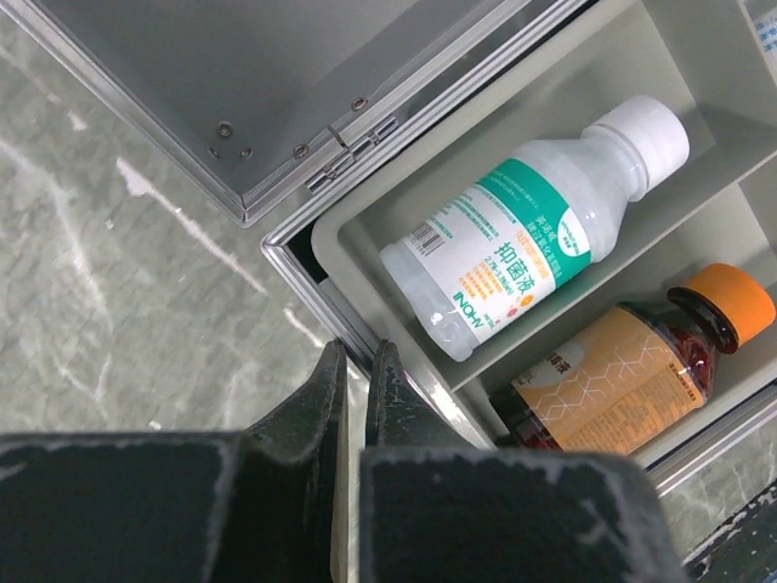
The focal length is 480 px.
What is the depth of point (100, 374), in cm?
26.1
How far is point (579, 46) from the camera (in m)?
0.17
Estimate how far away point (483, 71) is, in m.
0.13
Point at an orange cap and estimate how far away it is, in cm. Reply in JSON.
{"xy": [724, 284], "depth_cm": 16.5}
